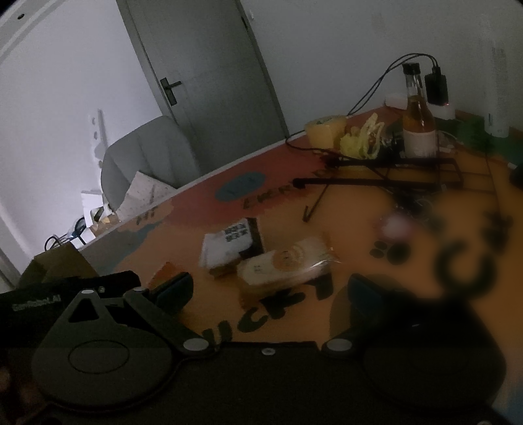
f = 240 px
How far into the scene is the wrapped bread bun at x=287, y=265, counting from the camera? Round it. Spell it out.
Twenty-one centimetres.
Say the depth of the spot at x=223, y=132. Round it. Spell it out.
One hundred eighty-five centimetres.
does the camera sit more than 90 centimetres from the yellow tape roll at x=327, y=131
No.
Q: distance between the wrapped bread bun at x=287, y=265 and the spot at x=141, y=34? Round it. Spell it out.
Two hundred centimetres.
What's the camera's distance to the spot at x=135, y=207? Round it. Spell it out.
Ninety-five centimetres.
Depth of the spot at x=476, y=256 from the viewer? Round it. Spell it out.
Sixteen centimetres.
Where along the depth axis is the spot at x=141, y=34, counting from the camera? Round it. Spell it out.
One hundred twenty-six centimetres.
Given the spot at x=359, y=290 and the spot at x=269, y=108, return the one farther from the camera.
The spot at x=269, y=108.
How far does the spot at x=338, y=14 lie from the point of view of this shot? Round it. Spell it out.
Sixty-five centimetres.
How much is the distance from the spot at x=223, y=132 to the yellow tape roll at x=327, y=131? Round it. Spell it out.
One hundred sixty-two centimetres.
